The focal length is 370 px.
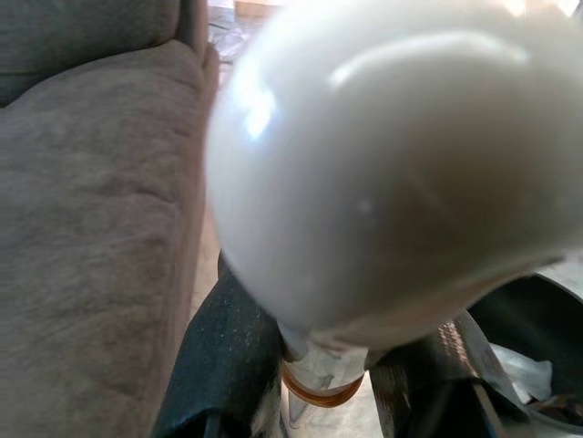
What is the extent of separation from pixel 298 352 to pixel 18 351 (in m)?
0.225

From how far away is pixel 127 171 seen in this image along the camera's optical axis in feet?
1.216

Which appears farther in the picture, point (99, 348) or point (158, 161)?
point (158, 161)

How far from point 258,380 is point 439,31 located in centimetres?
6.3

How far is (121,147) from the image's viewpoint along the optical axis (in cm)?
39.2

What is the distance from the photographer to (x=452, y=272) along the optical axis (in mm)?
63

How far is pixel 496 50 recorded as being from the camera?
5.9cm

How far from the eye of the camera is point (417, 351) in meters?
0.069

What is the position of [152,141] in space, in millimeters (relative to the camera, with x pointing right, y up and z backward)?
(-160, 85, -421)

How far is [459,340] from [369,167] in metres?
0.038

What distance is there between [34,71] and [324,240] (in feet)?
2.053

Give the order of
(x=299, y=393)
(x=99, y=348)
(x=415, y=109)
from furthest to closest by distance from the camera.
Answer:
(x=99, y=348)
(x=299, y=393)
(x=415, y=109)

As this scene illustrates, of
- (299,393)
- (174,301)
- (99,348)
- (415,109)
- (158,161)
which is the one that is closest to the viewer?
(415,109)

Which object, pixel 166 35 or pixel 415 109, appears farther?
pixel 166 35

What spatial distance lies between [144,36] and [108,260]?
415 mm

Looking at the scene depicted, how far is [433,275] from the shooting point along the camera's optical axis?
63mm

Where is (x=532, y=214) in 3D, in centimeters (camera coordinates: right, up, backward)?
(3.9, 0.0, -6.1)

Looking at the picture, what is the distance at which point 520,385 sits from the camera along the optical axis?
73.9 centimetres

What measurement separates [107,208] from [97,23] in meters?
0.339

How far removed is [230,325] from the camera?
0.210 ft

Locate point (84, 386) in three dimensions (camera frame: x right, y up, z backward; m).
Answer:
(-0.124, -0.101, -0.221)

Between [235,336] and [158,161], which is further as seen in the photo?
[158,161]

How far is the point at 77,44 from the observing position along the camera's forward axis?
52.0 centimetres
